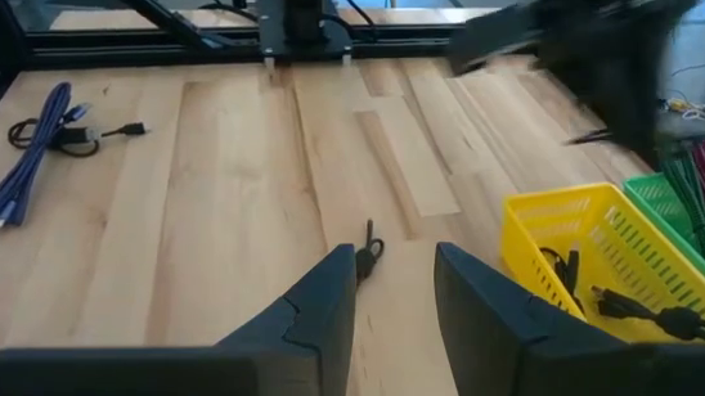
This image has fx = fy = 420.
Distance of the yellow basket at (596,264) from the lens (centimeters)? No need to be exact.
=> 37 centimeters
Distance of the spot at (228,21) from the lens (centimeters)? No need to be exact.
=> 64 centimeters
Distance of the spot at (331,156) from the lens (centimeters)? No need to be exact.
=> 45 centimeters
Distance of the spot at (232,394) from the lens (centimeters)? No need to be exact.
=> 4 centimeters
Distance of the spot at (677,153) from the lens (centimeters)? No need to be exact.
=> 36 centimeters
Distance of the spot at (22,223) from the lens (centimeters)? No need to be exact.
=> 36 centimeters
